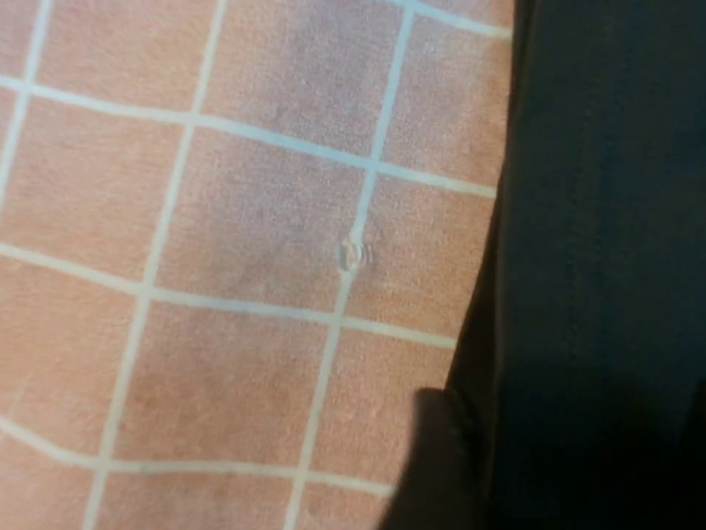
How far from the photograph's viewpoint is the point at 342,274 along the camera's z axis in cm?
16.1

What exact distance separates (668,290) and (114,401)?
133 millimetres

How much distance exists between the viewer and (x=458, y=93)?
0.164 m

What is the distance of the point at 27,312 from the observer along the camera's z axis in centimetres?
15.4

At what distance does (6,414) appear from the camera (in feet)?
0.507

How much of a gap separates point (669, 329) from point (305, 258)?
0.087 metres

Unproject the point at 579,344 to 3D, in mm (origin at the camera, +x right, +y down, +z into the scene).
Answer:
(51, 18, 153)

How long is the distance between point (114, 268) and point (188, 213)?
2.2cm

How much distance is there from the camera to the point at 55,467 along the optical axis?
6.12 inches

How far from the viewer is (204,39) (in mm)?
156

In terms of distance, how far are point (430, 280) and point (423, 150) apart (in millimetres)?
32

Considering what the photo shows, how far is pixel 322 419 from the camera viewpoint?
0.531 feet

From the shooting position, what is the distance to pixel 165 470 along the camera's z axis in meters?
0.158

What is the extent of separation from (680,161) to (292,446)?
116 mm

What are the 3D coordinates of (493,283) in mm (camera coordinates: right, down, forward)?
(33, 4, 160)

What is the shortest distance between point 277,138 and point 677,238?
9.8 cm

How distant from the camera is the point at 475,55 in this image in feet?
0.539

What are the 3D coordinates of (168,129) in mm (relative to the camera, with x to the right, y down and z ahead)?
(-43, -32, 156)
